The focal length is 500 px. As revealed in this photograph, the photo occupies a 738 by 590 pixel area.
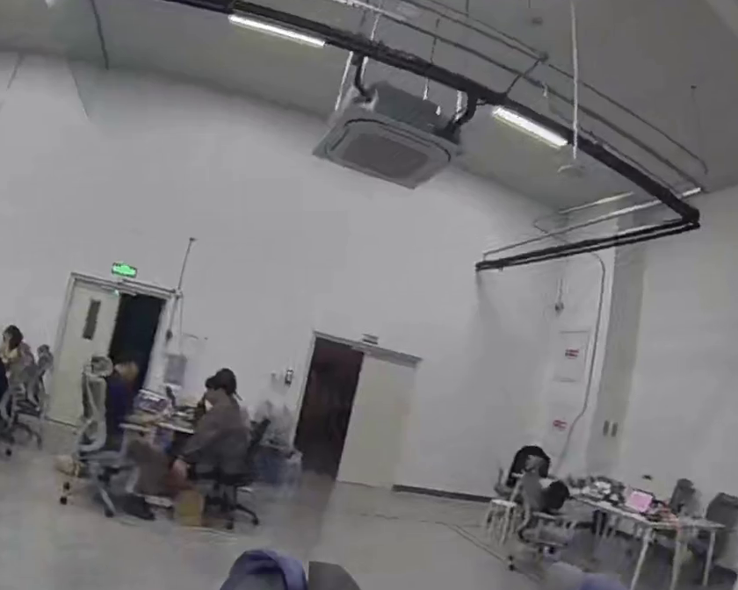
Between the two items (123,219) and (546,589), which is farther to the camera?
(123,219)

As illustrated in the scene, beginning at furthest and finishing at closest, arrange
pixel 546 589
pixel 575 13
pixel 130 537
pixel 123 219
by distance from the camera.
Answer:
pixel 123 219 > pixel 575 13 > pixel 130 537 > pixel 546 589

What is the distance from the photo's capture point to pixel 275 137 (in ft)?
24.07

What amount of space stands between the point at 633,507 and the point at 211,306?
229.61 inches

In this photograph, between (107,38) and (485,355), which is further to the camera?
(485,355)

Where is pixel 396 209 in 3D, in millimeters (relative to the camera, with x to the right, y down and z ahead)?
(452, -1354, 7881)

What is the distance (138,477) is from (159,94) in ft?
18.97

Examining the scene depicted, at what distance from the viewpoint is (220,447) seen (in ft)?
12.69

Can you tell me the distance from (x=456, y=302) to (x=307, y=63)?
4263 mm

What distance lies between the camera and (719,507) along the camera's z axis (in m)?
4.96

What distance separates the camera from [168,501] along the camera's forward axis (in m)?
3.63

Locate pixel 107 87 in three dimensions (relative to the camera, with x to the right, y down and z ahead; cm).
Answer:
(-380.8, -328.1, 651.2)

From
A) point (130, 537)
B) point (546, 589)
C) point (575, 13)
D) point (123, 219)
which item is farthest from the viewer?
point (123, 219)

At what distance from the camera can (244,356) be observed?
266.86 inches

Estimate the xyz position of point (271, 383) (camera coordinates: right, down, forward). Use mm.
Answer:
(-1369, 1239, 6861)

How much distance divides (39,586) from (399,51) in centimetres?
406.4

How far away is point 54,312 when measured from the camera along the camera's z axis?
5.90 meters

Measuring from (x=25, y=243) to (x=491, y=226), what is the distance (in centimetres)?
732.6

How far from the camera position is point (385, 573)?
364.1 centimetres

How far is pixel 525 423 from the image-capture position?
8.27 metres

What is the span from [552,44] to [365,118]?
281.9 cm

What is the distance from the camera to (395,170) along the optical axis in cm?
440.3

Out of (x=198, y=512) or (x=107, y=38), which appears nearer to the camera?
(x=198, y=512)
